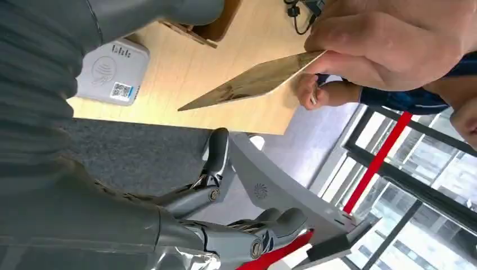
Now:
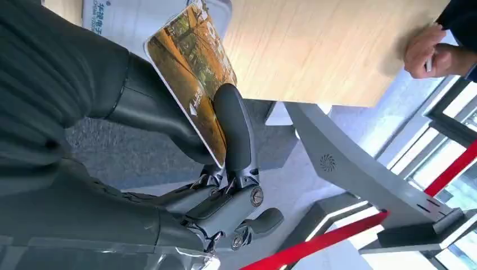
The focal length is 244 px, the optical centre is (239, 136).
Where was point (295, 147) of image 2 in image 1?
[232, 180]
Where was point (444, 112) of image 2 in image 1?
[356, 143]
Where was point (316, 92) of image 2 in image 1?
[231, 121]
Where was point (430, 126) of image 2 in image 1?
[348, 156]
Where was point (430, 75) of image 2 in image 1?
[317, 106]
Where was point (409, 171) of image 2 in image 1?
[339, 197]
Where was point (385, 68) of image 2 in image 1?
[285, 103]
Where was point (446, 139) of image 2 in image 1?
[362, 167]
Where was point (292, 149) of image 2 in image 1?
[231, 183]
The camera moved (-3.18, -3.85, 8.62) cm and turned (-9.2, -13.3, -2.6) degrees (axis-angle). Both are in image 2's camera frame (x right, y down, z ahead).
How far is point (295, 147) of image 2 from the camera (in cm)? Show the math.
Match in image 1: (232, 180)
Lens distortion: small
With the camera's turn undone = (232, 180) rotated by (9.2, 13.3, 2.6) degrees = (288, 142)
Shift in x = 288 - 295 = -7 px, too small to triangulate
Depth by eye ≈ 223.7 cm
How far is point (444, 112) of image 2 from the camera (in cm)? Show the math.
Match in image 1: (356, 143)
Lens distortion: small
With the camera's turn undone = (356, 143) rotated by (9.2, 13.3, 2.6) degrees = (438, 109)
Shift in x = 438 - 444 = -6 px, too small to triangulate
Depth by eye ≈ 328.5 cm
